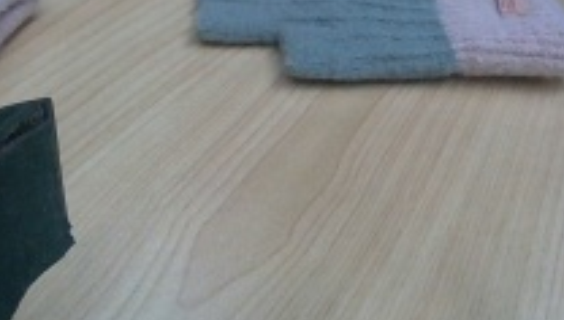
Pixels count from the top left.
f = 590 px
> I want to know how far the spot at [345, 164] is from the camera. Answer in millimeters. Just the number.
188
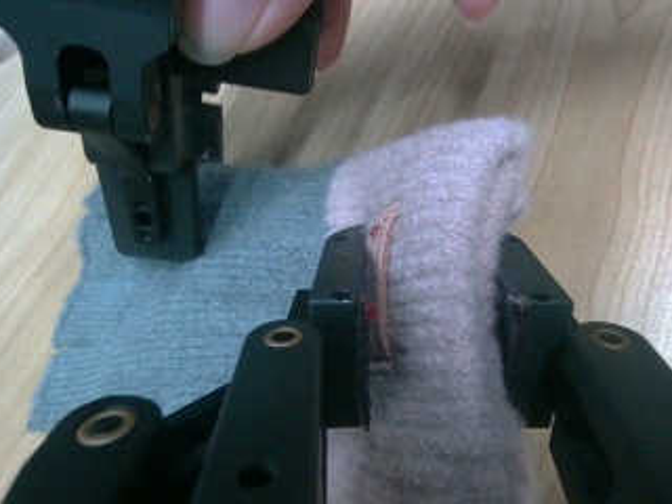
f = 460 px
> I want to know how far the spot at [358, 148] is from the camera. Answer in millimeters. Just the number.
159
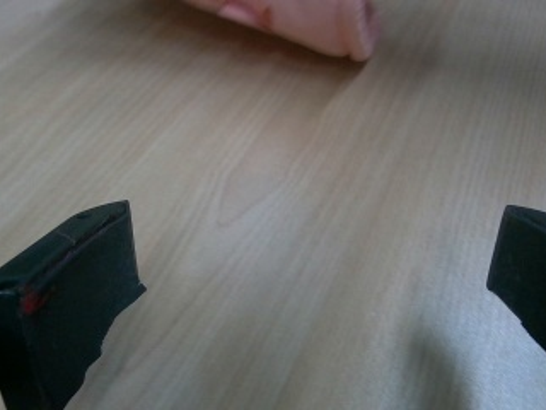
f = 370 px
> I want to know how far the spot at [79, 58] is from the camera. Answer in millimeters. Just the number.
226
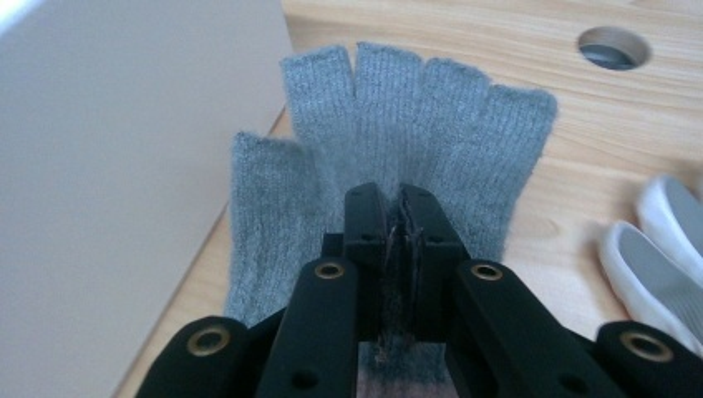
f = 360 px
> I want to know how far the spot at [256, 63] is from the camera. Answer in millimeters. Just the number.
215
